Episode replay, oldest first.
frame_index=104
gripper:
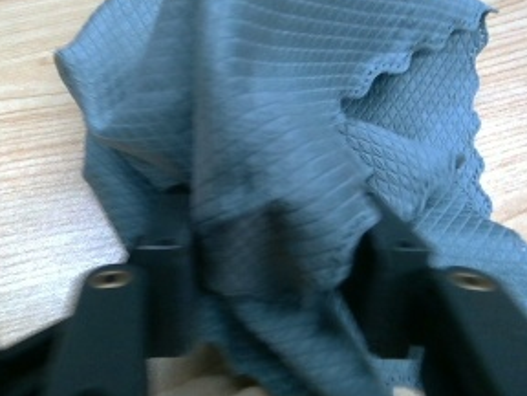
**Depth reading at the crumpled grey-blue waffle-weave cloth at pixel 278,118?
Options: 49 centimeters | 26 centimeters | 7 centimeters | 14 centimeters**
7 centimeters

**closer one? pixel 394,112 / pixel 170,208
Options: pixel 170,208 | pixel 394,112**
pixel 170,208

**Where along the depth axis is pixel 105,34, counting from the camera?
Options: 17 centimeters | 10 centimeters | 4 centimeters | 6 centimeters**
10 centimeters

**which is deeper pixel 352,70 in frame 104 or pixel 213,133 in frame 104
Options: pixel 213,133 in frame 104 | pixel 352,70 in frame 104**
pixel 352,70 in frame 104

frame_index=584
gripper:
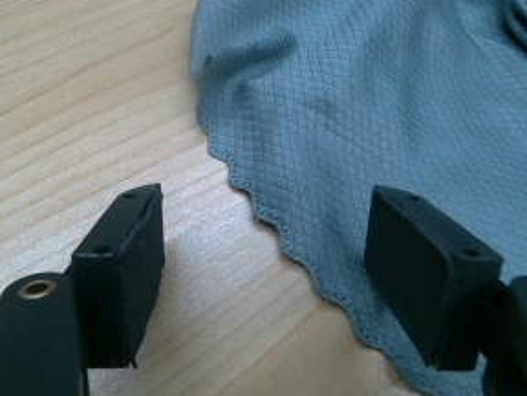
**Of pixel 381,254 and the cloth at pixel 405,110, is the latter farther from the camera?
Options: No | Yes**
Yes

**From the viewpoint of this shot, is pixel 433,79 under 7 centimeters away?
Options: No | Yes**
No

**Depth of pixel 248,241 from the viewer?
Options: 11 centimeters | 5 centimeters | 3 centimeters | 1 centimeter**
11 centimeters

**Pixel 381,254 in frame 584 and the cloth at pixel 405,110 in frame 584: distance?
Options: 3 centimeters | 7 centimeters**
7 centimeters

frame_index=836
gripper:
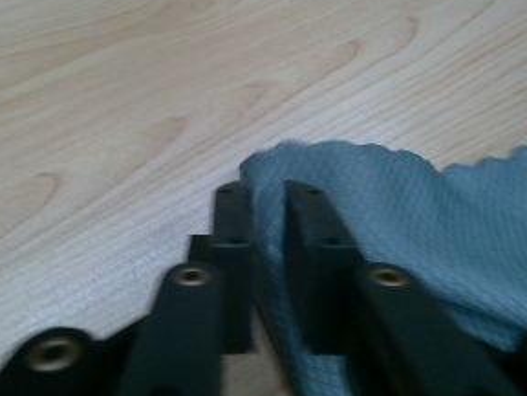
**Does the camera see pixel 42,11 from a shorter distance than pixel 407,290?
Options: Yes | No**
No

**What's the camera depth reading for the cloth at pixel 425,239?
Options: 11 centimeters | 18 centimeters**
11 centimeters

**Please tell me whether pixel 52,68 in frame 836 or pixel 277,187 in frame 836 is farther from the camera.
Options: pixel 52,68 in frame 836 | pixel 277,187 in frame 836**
pixel 52,68 in frame 836

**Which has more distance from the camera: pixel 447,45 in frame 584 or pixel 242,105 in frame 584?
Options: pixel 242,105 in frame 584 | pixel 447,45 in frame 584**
pixel 447,45 in frame 584

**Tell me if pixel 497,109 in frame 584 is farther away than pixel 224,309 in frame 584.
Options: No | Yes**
Yes

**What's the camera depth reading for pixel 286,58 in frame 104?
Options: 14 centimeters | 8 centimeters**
8 centimeters

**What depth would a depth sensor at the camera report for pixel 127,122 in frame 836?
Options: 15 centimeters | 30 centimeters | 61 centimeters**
15 centimeters

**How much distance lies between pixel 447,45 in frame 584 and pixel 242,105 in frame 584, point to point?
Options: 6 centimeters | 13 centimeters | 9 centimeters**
9 centimeters

